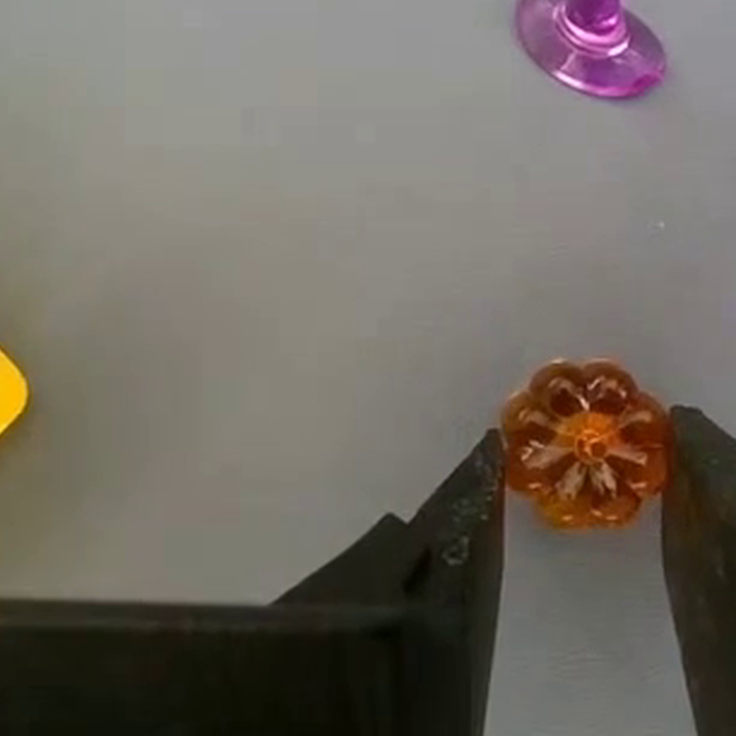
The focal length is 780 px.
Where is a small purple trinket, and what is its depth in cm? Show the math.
Pixel: (585, 39)
Opposite edges: (535, 61), (635, 19)
Apparent size = sqrt((635 - 535)^2 + (61 - 19)^2) = 108 px
Physical size ≈ 1.6 cm
Depth = focal length * physical size / apparent size = 780 * 1.6 / 108 = 11.6 cm
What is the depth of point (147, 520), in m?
0.113
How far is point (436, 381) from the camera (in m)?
0.114
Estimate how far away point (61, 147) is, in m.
0.119
